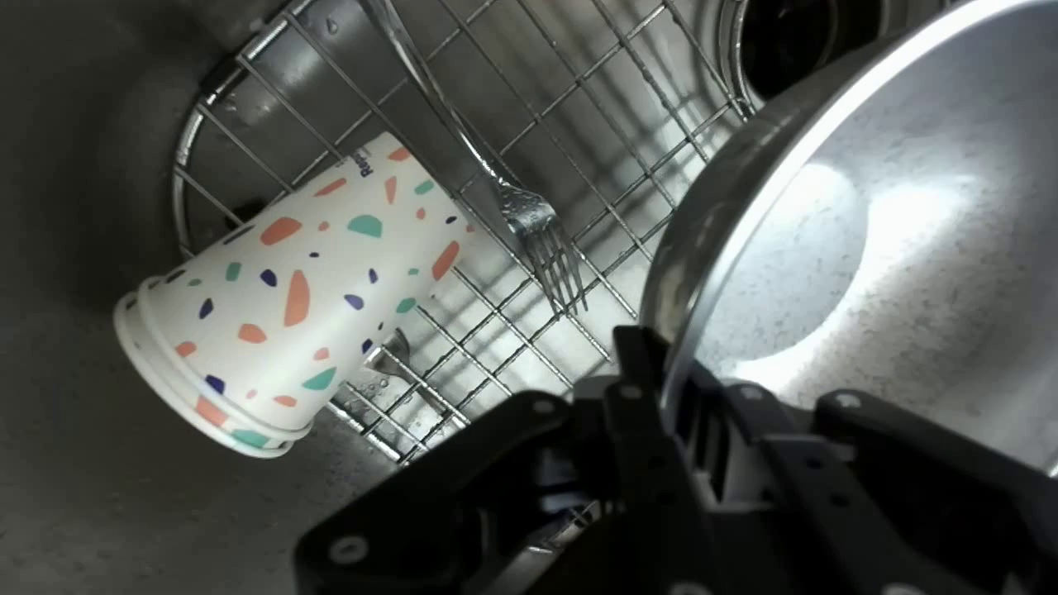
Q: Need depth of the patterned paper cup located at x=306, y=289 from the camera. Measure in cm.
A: About 21.7 cm.
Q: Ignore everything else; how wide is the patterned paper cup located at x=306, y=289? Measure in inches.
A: About 2.7 in.
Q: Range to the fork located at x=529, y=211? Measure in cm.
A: About 30.2 cm.
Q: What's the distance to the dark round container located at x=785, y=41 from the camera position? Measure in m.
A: About 0.280 m.
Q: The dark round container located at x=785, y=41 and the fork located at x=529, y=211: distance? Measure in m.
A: About 0.142 m.
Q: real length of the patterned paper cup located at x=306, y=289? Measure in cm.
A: About 12.0 cm.
